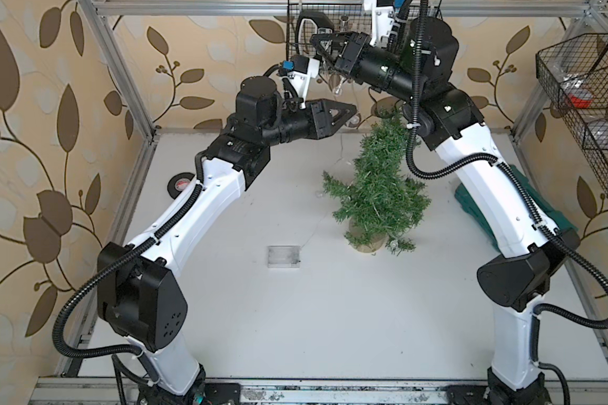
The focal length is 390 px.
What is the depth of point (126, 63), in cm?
109.2
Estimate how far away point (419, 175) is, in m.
0.53
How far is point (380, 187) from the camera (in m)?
0.72
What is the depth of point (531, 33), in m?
1.01
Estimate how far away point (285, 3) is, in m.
0.92
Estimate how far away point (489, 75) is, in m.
1.11
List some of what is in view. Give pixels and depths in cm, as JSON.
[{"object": "aluminium frame post", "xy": [87, 2], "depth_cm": 92.1}]
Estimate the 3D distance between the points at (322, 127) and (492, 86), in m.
0.73
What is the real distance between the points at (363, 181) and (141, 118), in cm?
80.3
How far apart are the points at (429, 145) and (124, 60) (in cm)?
90.8
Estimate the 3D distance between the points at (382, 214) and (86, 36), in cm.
82.6
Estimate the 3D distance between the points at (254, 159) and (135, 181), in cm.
73.2
